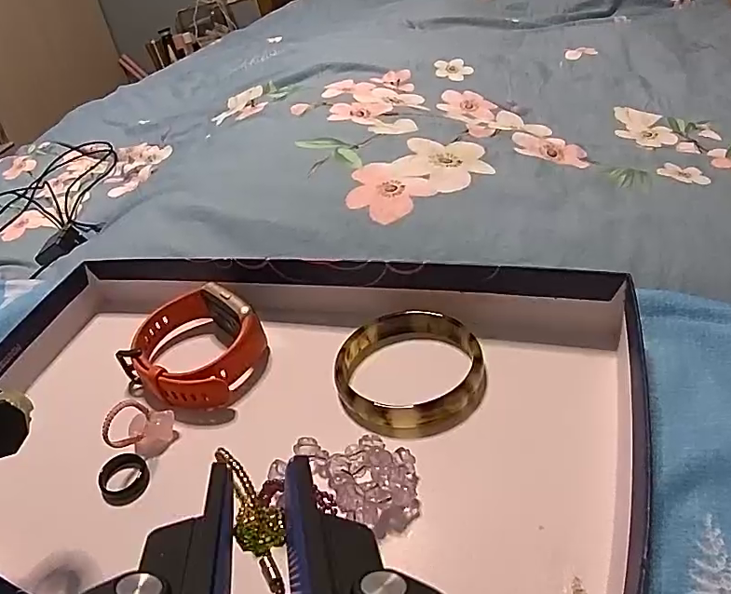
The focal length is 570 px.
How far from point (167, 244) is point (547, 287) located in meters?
0.382

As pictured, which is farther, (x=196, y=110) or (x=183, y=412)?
(x=196, y=110)

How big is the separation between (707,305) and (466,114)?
20.26 inches

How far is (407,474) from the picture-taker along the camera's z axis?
0.194 m

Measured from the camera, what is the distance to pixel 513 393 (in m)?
0.223

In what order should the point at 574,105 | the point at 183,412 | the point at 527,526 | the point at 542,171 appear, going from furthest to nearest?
the point at 574,105
the point at 542,171
the point at 183,412
the point at 527,526

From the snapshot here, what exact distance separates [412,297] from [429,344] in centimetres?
2.3

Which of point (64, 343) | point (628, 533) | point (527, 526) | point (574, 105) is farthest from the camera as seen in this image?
point (574, 105)

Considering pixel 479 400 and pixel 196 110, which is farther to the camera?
pixel 196 110

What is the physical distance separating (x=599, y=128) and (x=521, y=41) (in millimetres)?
425

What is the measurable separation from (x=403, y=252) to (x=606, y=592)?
326 mm

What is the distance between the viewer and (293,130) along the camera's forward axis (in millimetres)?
609

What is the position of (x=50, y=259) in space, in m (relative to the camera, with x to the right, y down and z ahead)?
(-0.393, -0.053, 0.643)

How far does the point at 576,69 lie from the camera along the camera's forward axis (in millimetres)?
855

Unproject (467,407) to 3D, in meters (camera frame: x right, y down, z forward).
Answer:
(0.041, 0.042, 0.220)

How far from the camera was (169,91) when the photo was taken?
1152 millimetres

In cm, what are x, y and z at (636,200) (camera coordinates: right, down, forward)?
(24.3, -8.7, 46.4)

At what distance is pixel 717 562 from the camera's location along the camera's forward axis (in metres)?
0.146

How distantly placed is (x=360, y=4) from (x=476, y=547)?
1.666 metres

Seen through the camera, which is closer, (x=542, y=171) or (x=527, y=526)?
(x=527, y=526)

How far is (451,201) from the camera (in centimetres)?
48.1

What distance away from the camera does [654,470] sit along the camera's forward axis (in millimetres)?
179

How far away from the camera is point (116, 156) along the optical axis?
3.079 ft
